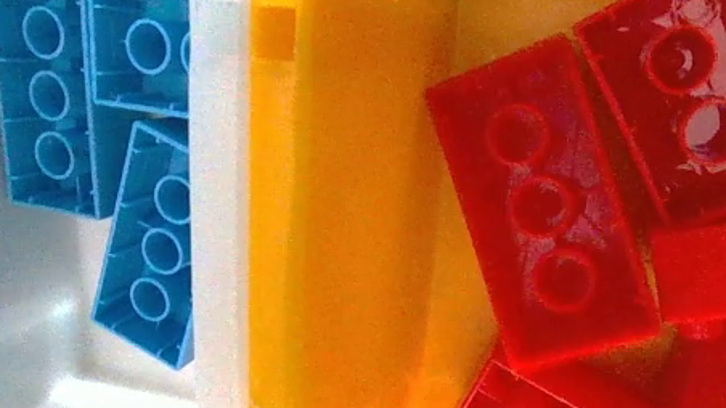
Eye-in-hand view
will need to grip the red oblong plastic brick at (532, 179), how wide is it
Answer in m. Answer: about 0.029 m
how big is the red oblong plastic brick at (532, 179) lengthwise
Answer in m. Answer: about 0.059 m
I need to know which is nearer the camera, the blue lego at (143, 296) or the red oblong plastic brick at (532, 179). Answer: the red oblong plastic brick
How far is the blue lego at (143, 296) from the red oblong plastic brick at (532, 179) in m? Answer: about 0.117 m
